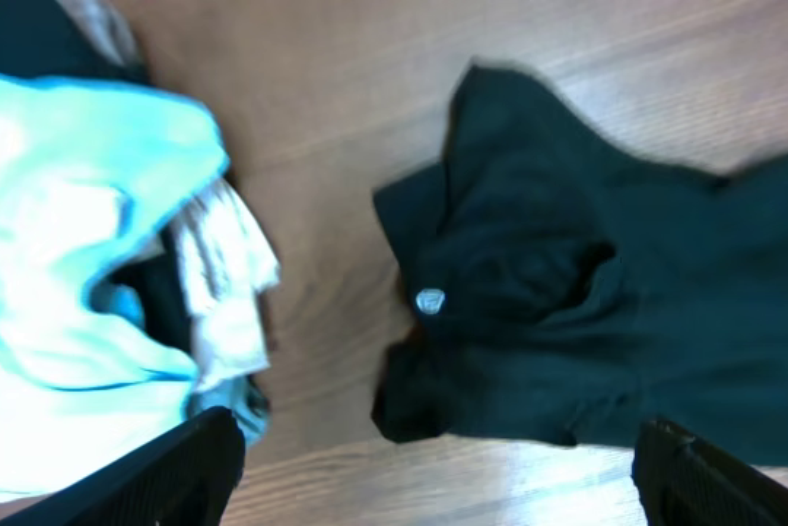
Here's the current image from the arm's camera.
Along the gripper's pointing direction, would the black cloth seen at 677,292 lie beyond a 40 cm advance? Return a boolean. false
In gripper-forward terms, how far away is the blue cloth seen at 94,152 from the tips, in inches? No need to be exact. 6 in
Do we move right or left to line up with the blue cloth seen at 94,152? left
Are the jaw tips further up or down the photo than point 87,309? down
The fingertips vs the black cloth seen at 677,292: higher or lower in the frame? lower
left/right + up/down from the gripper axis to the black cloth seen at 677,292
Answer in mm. right by 162 mm, down by 86 mm
